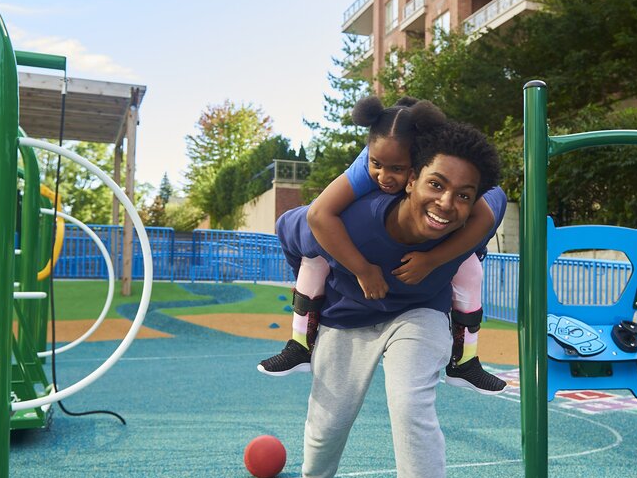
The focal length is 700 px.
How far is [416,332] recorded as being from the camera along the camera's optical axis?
2.39m

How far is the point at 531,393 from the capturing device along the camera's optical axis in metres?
3.07

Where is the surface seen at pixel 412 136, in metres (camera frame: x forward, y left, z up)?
(2.27, -0.31, 0.33)

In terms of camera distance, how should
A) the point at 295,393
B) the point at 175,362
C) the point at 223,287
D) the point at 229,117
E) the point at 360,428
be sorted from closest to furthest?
1. the point at 360,428
2. the point at 295,393
3. the point at 175,362
4. the point at 223,287
5. the point at 229,117

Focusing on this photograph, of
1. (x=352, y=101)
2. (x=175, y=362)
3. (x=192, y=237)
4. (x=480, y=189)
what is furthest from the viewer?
(x=352, y=101)

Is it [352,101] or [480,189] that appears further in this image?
[352,101]

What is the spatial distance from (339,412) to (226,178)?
4320 cm

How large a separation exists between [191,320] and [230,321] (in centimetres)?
67

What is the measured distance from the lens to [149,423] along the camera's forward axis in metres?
4.96

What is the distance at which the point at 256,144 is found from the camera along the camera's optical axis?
4914 cm

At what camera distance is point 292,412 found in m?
5.49

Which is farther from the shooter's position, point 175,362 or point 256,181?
point 256,181

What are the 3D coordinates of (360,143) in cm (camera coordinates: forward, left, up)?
(2744, -166, 372)

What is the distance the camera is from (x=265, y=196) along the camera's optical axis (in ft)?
123

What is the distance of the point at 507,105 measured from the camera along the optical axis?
20.4 meters

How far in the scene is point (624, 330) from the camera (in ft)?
11.5

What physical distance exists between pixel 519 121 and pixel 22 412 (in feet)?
55.6

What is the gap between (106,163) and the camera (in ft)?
128

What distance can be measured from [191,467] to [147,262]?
46.1 inches

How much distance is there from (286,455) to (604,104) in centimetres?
1651

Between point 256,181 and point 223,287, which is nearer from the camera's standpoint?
point 223,287

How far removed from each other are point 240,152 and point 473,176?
47.1 m

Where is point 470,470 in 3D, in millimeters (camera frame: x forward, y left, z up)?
(3632, -807, -1231)
